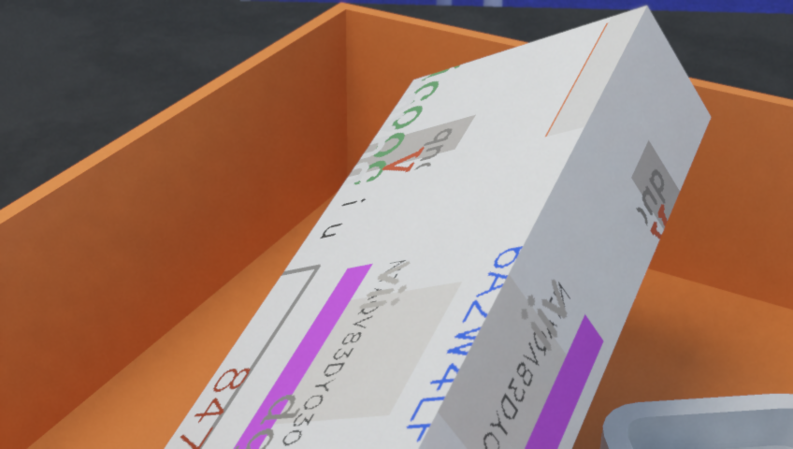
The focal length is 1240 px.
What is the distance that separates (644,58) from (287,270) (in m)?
0.111

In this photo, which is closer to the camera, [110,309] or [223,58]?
[110,309]

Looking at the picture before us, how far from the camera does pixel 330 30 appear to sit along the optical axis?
17.48 inches

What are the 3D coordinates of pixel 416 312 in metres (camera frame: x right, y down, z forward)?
(0.005, 0.020, 0.281)

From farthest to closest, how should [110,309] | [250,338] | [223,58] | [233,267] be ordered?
1. [223,58]
2. [233,267]
3. [110,309]
4. [250,338]

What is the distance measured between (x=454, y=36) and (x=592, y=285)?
162mm

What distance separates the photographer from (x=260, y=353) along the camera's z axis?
1.016 ft

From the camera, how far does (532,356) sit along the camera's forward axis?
0.895 feet

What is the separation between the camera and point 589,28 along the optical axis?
0.345 metres

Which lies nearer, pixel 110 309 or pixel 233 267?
pixel 110 309

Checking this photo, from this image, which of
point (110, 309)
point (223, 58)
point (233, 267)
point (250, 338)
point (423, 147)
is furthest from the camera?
point (223, 58)

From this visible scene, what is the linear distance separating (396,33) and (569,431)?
20.4cm

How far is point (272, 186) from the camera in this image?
437mm

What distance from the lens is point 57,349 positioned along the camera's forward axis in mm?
354

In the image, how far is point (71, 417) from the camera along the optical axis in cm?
36.5

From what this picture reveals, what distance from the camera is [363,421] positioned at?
26.0cm

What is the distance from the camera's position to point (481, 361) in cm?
26.0

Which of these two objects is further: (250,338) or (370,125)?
(370,125)

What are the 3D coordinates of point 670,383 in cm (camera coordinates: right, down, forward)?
(8.4, 4.9, 38.2)

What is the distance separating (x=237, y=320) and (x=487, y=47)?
126 mm

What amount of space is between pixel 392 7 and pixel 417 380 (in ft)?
1.381

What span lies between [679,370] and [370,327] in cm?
13.9

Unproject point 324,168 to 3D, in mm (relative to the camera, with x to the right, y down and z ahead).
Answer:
(-27, -21, 467)
